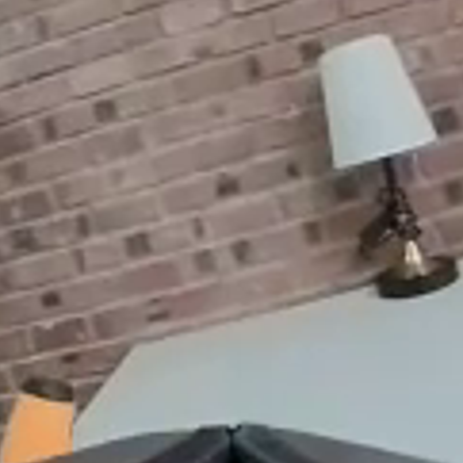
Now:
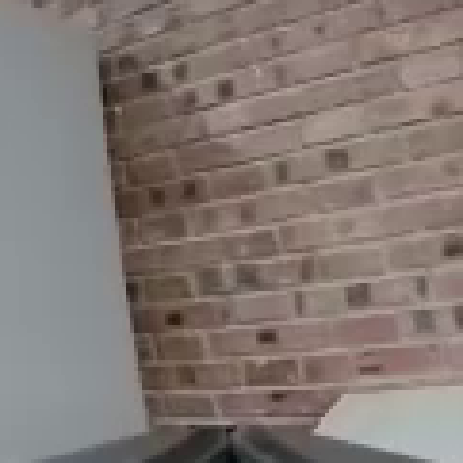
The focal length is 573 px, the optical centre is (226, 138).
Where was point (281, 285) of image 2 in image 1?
[58, 244]
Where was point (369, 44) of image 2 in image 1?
out of view
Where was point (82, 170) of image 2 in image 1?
out of view
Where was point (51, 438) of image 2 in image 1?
out of view
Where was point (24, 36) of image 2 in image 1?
out of view
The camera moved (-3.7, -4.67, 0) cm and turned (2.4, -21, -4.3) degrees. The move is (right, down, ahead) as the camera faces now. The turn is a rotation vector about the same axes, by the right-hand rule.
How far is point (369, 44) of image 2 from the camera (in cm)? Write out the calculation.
In image 1: out of view, so can't triangulate
Depth by eye: about 100.2 cm
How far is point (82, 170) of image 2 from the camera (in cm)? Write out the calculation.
In image 1: out of view, so can't triangulate
Depth by eye: about 105.3 cm
